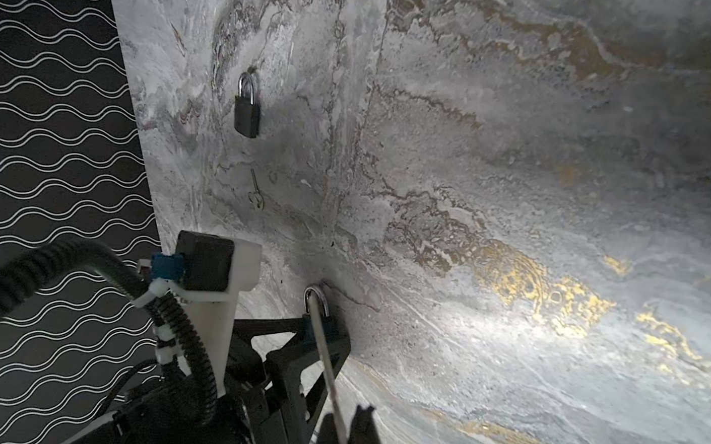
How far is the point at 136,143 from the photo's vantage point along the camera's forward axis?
693 millimetres

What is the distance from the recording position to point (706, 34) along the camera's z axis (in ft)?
0.371

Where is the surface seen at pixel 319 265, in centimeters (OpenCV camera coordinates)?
(-3.1, 3.5, 28.6)

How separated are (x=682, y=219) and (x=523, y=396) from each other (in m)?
0.104

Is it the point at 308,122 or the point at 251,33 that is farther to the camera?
the point at 251,33

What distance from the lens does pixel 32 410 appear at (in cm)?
57.9

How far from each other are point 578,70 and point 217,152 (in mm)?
356

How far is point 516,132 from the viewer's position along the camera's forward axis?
0.158 m

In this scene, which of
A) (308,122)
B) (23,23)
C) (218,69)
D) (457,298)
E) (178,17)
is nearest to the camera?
(457,298)

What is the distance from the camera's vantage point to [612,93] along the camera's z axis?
132 millimetres

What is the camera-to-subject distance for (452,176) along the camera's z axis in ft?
0.605

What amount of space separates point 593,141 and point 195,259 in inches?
7.85

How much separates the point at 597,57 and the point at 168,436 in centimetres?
26.8

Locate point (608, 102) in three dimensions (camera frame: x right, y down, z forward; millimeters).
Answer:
(95, -42, 133)

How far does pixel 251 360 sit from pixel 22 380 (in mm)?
652

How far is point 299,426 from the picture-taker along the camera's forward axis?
0.210 metres

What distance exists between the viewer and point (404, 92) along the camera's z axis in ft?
0.647

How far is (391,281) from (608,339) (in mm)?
119

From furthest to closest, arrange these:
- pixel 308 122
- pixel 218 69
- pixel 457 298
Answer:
pixel 218 69
pixel 308 122
pixel 457 298

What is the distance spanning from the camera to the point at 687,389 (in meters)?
0.128

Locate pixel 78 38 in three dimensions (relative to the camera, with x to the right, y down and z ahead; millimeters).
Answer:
(-513, -318, 628)

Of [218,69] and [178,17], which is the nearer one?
[218,69]

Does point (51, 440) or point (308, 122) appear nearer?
point (308, 122)
